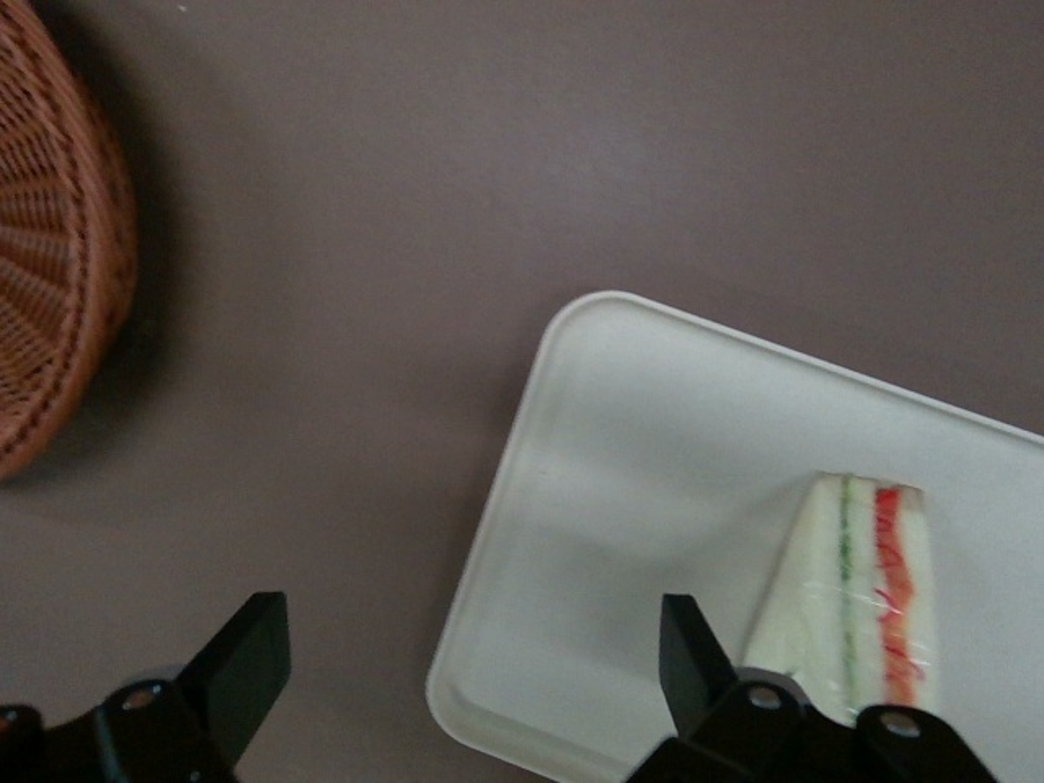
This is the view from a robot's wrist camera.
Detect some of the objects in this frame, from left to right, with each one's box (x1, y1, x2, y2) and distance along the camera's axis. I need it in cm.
brown wicker basket: [0, 0, 135, 478], 32.1 cm
white plastic tray: [427, 294, 1044, 783], 31.5 cm
wrapped sandwich: [744, 475, 938, 724], 24.9 cm

